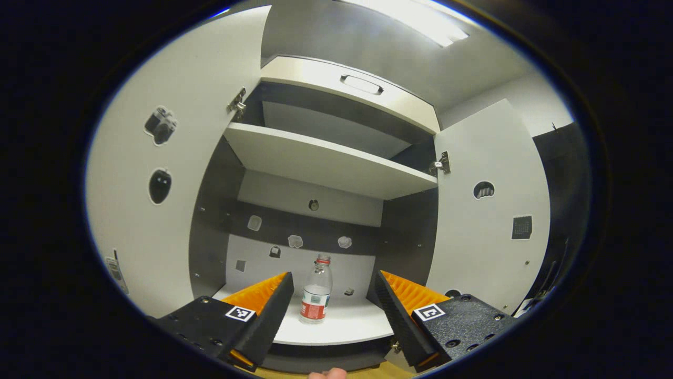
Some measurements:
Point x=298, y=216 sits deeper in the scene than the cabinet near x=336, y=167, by 12.5 cm.
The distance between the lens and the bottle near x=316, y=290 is 29.3 cm.
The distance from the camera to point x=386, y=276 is 12.7 cm.
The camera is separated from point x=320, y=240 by 49.5 cm.
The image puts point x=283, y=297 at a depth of 10.7 cm.
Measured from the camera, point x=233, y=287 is 37.6 cm away.
